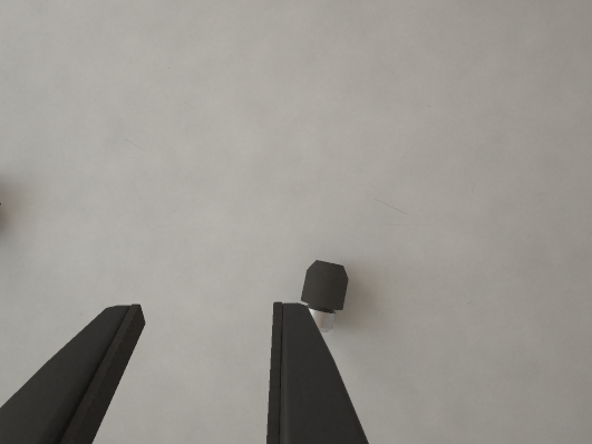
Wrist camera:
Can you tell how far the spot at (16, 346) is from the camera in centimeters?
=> The camera is 29.2 centimetres from the spot at (16, 346).
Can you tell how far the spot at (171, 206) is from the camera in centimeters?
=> The camera is 27.3 centimetres from the spot at (171, 206).
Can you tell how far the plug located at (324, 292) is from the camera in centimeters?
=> The camera is 20.9 centimetres from the plug located at (324, 292).
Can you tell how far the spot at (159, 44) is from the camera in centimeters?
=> The camera is 30.0 centimetres from the spot at (159, 44).
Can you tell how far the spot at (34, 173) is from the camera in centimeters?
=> The camera is 31.6 centimetres from the spot at (34, 173).
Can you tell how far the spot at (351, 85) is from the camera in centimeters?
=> The camera is 24.9 centimetres from the spot at (351, 85).
